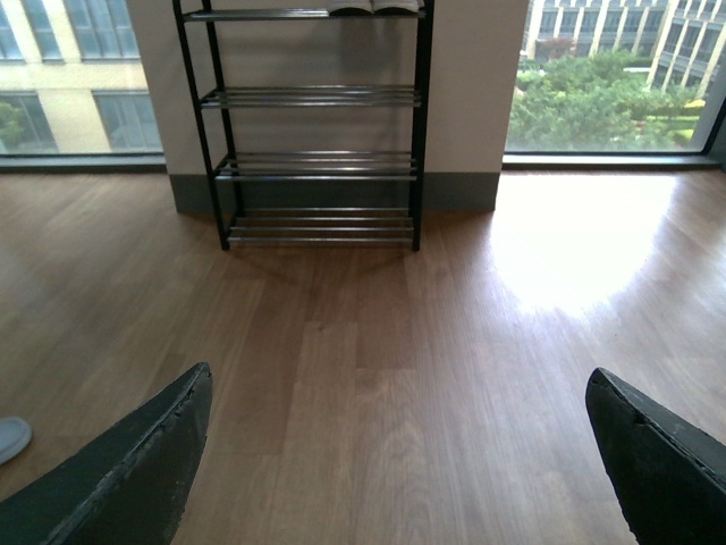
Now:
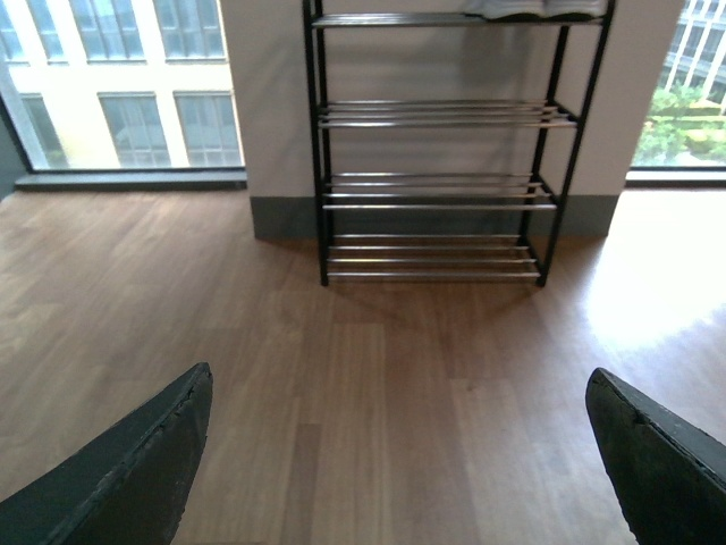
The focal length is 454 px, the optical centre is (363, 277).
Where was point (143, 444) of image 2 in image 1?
on the gripper
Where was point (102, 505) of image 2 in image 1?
on the gripper
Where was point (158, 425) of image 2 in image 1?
on the gripper
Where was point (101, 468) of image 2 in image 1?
on the gripper
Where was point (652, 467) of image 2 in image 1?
on the gripper
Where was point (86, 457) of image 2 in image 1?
on the gripper
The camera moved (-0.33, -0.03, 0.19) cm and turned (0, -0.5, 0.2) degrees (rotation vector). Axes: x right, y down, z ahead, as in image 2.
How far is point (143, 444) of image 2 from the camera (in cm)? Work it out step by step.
Match in image 1: it moves with the camera, so can't triangulate
Estimated depth: about 7.2 cm
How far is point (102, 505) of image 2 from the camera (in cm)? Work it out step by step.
Match in image 1: it moves with the camera, so can't triangulate
Estimated depth: about 6.2 cm
